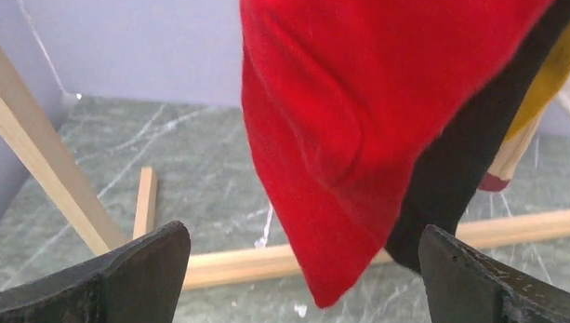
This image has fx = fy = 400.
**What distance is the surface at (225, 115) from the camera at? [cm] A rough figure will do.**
55 cm

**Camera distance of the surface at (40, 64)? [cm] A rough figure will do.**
54 cm

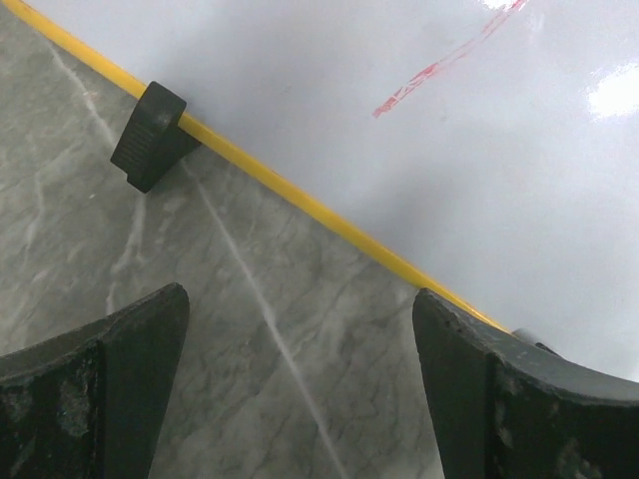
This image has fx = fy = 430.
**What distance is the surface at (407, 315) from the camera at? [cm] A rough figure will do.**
17 cm

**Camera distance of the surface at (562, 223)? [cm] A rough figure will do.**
14 cm

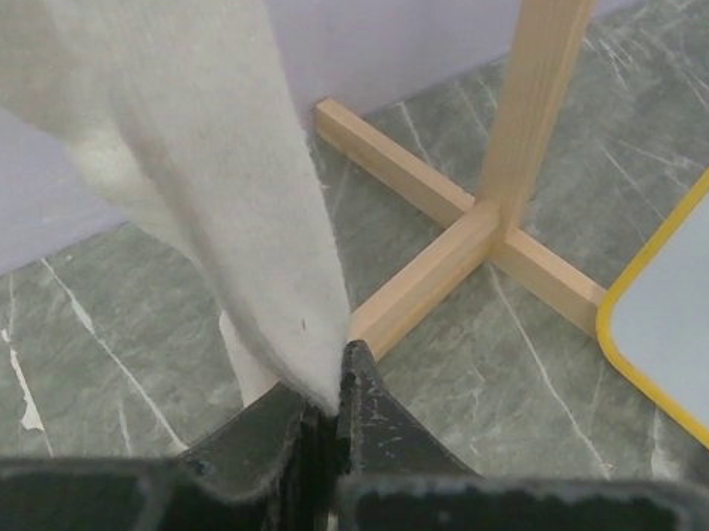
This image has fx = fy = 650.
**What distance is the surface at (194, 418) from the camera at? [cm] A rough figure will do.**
31 cm

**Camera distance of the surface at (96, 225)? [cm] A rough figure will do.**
37 cm

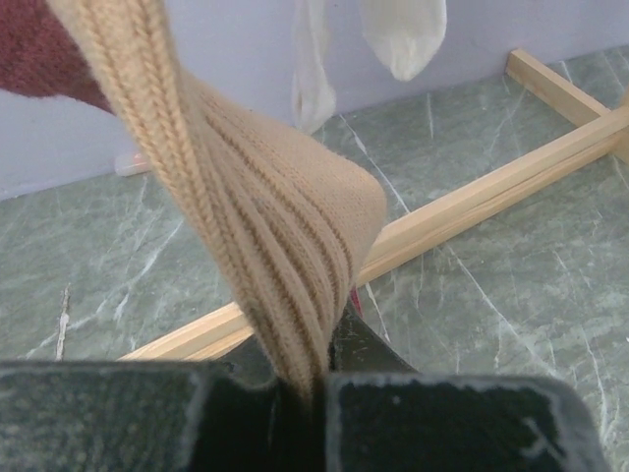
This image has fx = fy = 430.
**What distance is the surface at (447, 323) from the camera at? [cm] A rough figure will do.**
28 cm

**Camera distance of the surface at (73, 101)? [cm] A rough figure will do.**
36 cm

